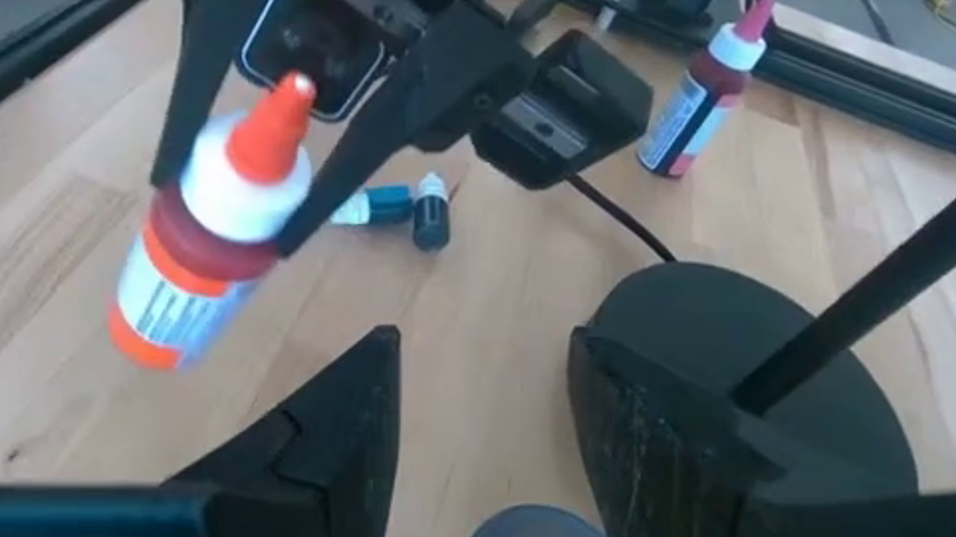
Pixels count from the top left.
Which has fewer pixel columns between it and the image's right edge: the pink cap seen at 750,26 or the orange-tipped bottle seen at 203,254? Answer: the pink cap
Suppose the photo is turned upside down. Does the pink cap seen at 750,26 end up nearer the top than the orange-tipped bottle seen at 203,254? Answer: no
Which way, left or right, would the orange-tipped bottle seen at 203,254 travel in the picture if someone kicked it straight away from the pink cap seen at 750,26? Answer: left
